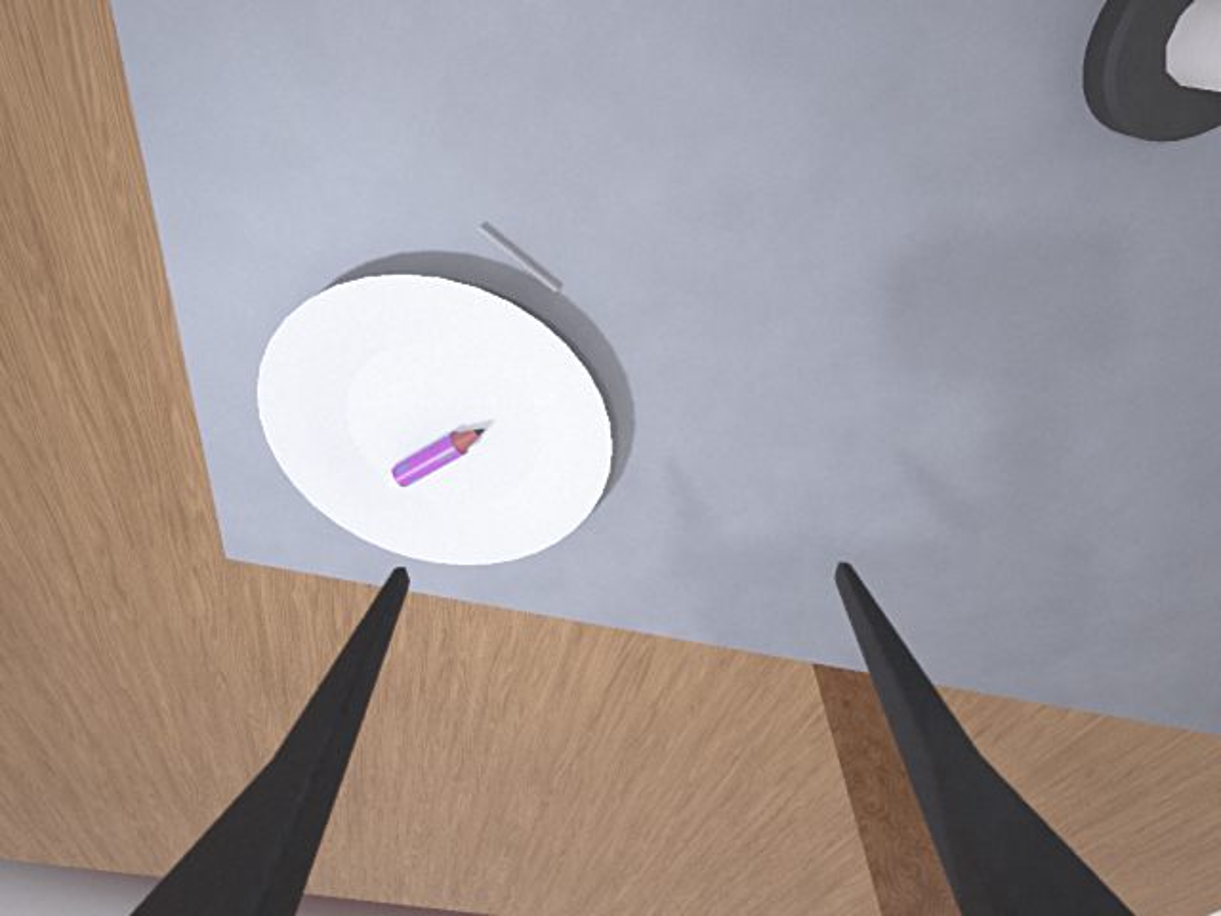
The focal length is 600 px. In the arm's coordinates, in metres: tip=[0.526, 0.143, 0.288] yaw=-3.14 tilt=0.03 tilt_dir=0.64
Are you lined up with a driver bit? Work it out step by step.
Driver bit: pixel (517, 258)
Spot straight below the gripper: (627, 224)
Offset right in the picture ≈ -0.065 m
Offset up in the picture ≈ -0.017 m
Picture right, in the arm's axes = (cos(yaw), sin(yaw)) = (cos(-3.14), sin(-3.14)) = (-1.000, -0.002)
Picture up, in the arm's axes = (-sin(yaw), cos(yaw)) = (0.002, -1.000)
Move = offset right × picture right + offset up × picture up = -0.065 × (-1.000, -0.002) + (-0.017) × (0.002, -1.000) = (0.065, 0.017) m
Goal = tip + move = (0.526, 0.143) + (0.065, 0.017) = (0.591, 0.160) m
Length of the move = √(0.065² + 0.017²) = 0.067 m
Lined up (within 0.02 m)? 0.067 ≥ 0.02, so no
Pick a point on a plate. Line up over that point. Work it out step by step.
Plate: pixel (420, 388)
Spot straight below the gripper: (627, 224)
Offset right in the picture ≈ -0.142 m
Offset up in the picture ≈ -0.106 m
Picture right, in the arm's axes = (cos(yaw), sin(yaw)) = (cos(-3.14), sin(-3.14)) = (-1.000, -0.002)
Picture up, in the arm's axes = (-sin(yaw), cos(yaw)) = (0.002, -1.000)
Move = offset right × picture right + offset up × picture up = -0.142 × (-1.000, -0.002) + (-0.106) × (0.002, -1.000) = (0.142, 0.106) m
Goal = tip + move = (0.526, 0.143) + (0.142, 0.106) = (0.668, 0.249) m
Length of the move = √(0.142² + 0.106²) = 0.177 m
Lined up before moving (within 0.02 m)? 0.177 ≥ 0.02, so no
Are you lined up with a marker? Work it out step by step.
Marker: pixel (430, 458)
Spot straight below the gripper: (627, 224)
Offset right in the picture ≈ -0.140 m
Offset up in the picture ≈ -0.153 m
Picture right, in the arm's axes = (cos(yaw), sin(yaw)) = (cos(-3.14), sin(-3.14)) = (-1.000, -0.002)
Picture up, in the arm's axes = (-sin(yaw), cos(yaw)) = (0.002, -1.000)
Move = offset right × picture right + offset up × picture up = -0.140 × (-1.000, -0.002) + (-0.153) × (0.002, -1.000) = (0.140, 0.153) m
Goal = tip + move = (0.526, 0.143) + (0.140, 0.153) = (0.666, 0.296) m
Length of the move = √(0.140² + 0.153²) = 0.207 m
Lined up (within 0.02 m)? 0.207 ≥ 0.02, so no
